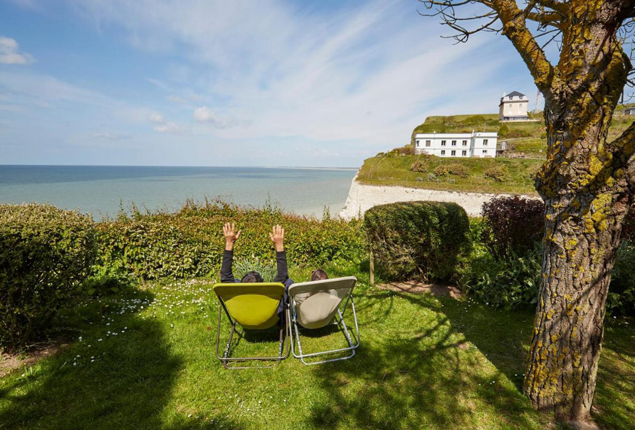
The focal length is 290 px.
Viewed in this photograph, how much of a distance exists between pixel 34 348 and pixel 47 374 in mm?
754

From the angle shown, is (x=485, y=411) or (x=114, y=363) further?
(x=114, y=363)

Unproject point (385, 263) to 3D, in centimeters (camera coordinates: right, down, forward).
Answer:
(145, 104, 623)

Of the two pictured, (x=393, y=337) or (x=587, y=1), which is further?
(x=393, y=337)

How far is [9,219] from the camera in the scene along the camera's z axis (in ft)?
10.7

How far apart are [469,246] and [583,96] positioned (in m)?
3.83

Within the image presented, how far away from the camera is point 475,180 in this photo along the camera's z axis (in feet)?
130

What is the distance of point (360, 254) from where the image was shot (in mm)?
7676

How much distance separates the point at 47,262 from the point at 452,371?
4.87 m

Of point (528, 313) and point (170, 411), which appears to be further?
point (528, 313)

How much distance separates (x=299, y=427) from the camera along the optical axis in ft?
8.61

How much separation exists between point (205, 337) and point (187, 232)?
10.0 feet

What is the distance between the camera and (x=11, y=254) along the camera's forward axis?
311cm

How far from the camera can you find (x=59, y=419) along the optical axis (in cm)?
266

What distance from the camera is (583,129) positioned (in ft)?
7.69

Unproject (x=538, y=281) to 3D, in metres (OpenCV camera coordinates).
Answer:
(3.67, 1.10, 4.84)

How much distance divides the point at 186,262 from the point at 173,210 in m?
7.46

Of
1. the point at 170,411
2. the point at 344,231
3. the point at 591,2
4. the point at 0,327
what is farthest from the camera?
the point at 344,231

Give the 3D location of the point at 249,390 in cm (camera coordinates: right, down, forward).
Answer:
(-73, 187, 310)

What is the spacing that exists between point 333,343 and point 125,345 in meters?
2.75

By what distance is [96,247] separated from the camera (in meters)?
4.02

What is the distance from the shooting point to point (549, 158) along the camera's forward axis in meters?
2.57

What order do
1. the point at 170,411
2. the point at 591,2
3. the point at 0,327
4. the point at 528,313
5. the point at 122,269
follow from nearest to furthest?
the point at 591,2 → the point at 170,411 → the point at 0,327 → the point at 528,313 → the point at 122,269
